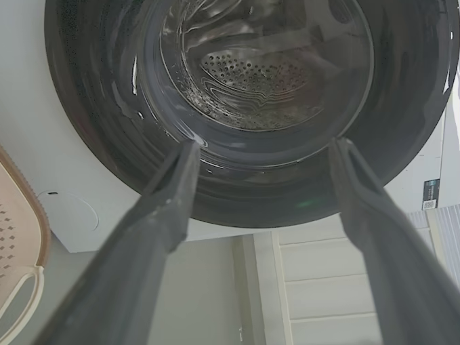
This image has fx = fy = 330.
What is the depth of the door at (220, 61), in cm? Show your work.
Physical span ≈ 48.9 cm
Edges: (48, 61), (456, 61)
Span in the image = 456 - 48 = 408 px
Distance from the camera = focal length · physical span / span in the image = 330 · 48.9 / 408 = 39.6 cm
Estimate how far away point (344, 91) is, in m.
0.469
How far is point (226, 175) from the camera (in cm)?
52.1
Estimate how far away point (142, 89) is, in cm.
46.6
